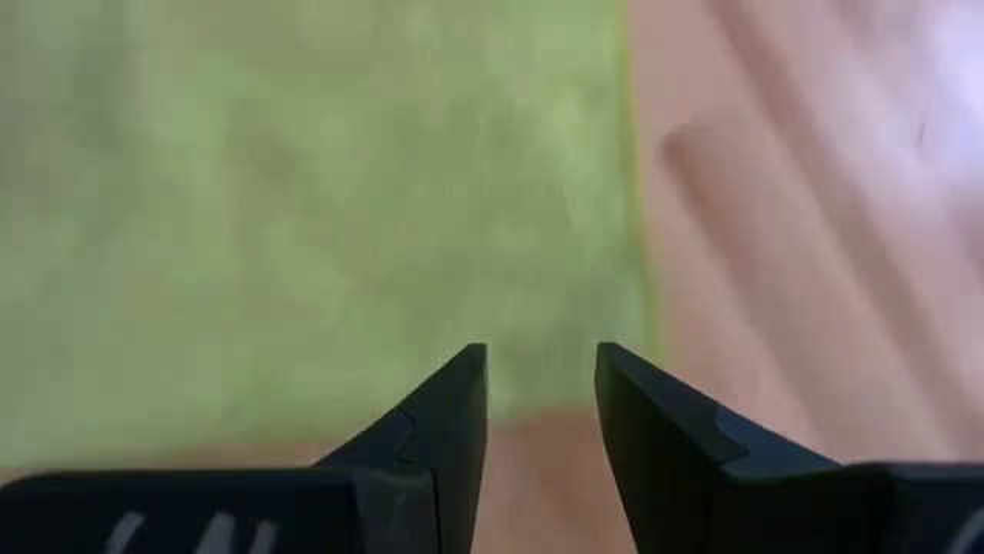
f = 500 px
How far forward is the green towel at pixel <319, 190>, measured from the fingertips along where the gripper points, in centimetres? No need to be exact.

About 6 cm.

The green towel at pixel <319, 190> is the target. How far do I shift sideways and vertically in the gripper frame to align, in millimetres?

Left by 65 mm, then up by 27 mm.

